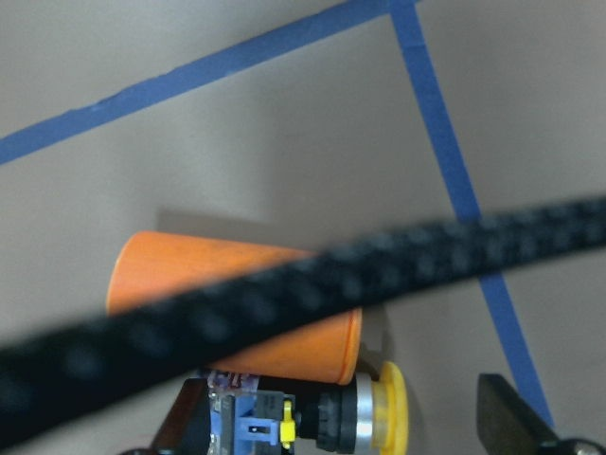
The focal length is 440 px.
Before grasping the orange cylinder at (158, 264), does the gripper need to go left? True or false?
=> true
